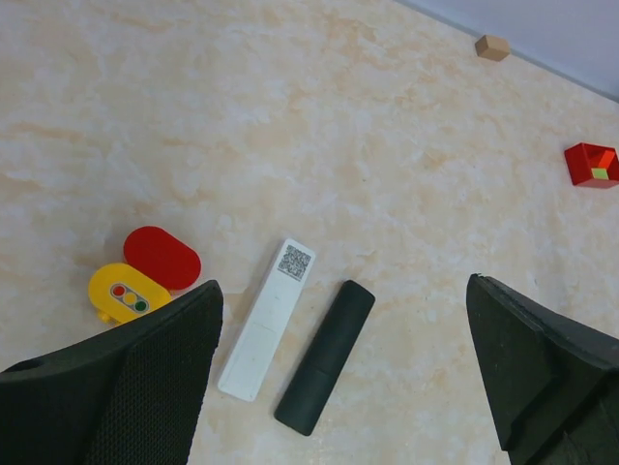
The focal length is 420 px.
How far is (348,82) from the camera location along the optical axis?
523 mm

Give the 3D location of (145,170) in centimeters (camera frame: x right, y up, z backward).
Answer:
(-14.9, 5.7, -39.9)

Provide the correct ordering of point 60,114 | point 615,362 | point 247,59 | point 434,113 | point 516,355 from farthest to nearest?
point 434,113 > point 247,59 > point 60,114 > point 516,355 > point 615,362

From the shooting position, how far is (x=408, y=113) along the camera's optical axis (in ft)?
1.79

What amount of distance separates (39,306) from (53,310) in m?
0.01

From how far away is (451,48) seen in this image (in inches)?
24.52

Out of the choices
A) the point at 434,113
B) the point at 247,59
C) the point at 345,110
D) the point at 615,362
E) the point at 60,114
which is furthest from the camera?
the point at 434,113

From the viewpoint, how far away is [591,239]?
625mm

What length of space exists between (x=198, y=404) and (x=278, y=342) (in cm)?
25.5

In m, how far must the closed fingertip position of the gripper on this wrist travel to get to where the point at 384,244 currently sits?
0.33

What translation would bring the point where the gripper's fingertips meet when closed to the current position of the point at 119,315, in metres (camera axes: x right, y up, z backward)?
(-0.157, -0.043, -0.180)

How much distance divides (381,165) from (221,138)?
0.627ft

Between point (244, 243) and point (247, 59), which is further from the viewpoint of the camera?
point (247, 59)

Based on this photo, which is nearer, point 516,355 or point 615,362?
point 615,362

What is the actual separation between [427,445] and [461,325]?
0.453 feet

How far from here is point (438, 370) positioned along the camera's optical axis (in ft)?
1.49

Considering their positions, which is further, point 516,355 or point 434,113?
point 434,113

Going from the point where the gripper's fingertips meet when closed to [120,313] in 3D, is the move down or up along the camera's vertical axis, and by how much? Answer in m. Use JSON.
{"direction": "down", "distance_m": 0.042}

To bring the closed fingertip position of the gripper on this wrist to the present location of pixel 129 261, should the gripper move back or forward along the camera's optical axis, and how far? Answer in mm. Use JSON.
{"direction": "forward", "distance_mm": 193}

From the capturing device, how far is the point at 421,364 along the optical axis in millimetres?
448

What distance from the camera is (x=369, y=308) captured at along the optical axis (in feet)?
1.41

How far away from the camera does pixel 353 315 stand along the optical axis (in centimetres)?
41.6

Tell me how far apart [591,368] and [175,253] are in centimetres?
32.6

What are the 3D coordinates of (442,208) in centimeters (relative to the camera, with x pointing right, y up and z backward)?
(17.1, 3.0, -52.3)

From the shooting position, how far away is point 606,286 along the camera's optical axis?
0.61 metres

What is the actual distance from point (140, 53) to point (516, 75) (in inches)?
22.76

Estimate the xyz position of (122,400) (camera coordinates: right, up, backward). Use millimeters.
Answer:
(-35, -32, -82)
